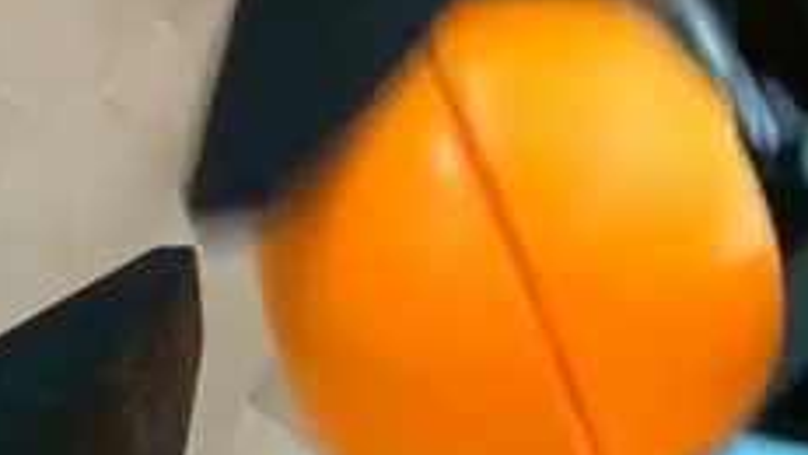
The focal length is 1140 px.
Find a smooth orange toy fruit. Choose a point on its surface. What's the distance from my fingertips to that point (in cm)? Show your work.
Where the fingertips would meet: at (490, 300), depth ≈ 11.0 cm
Smooth orange toy fruit: at (519, 260), depth ≈ 10.2 cm
Ahead = object depth - fingertip depth = 10.2 - 11.0 = -0.8 cm
Right of the fingertips ≈ 0.2 cm
Down from the fingertips ≈ -0.5 cm
Total distance = √(ahead² + right² + down²) = √((-0.8)² + 0.2² + (-0.5)²) = 1.0 cm
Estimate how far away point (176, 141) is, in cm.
37.0
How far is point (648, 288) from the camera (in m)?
0.10
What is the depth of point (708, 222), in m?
0.10
